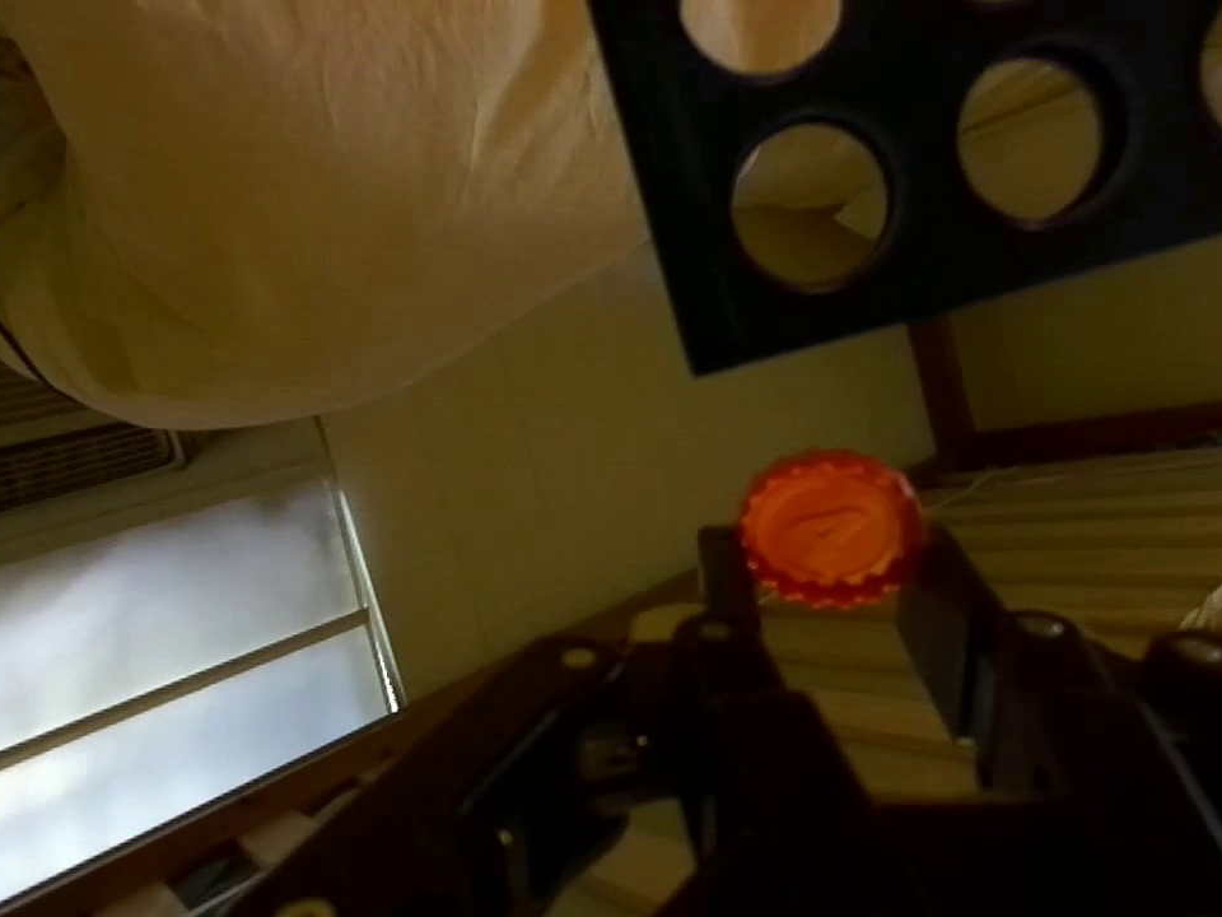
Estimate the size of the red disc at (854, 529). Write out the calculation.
Actual size ~ 3.1 cm
Endpoints: (740, 529), (923, 529)
Apparent size = 923 - 740 = 183 px
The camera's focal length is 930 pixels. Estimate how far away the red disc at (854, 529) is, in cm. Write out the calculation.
Depth = focal length * actual size / apparent size = 930 * 3.1 / 183 = 15.8 cm
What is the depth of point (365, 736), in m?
1.242
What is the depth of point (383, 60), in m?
0.379
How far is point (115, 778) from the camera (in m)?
1.096
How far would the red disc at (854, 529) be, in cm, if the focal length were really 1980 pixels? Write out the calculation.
Depth = focal length * actual size / apparent size = 1980 * 3.1 / 183 = 33.5 cm
